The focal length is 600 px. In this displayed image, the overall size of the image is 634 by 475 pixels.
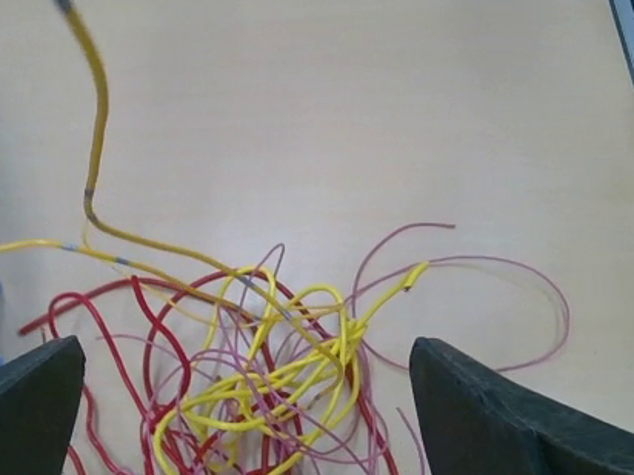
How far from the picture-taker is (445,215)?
33.5 cm

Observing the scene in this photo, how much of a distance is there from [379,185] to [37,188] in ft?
0.667

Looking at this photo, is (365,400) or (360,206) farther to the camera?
(360,206)

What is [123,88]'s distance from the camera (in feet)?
1.287

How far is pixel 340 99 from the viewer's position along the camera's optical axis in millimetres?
381

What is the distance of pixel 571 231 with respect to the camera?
12.92 inches

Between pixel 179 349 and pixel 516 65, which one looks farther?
pixel 516 65

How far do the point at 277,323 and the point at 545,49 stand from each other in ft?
0.805

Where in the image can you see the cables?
(251, 431)

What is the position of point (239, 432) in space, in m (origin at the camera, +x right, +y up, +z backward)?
(-0.037, -0.092, -0.275)

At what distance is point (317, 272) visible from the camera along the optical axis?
319mm

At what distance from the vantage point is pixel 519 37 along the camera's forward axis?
0.402m

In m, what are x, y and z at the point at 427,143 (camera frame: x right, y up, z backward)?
(0.063, 0.054, -0.361)

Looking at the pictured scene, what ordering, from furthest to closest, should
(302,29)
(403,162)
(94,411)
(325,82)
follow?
(302,29), (325,82), (403,162), (94,411)

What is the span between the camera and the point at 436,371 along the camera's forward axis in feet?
0.433

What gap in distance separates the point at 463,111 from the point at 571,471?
0.321 meters

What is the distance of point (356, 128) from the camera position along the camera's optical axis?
368 millimetres

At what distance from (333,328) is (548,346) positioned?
0.104 metres
